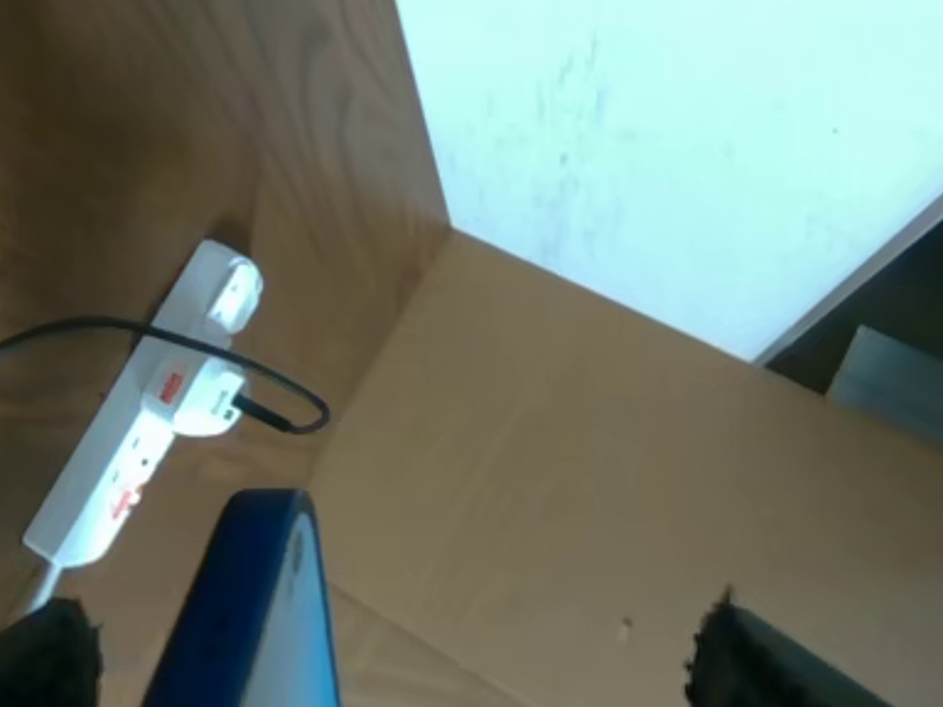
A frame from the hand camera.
| L/R of the white adapter w.r.t. gripper | left |
| end effector approach distance the white adapter (centimetres) | 31.4 |
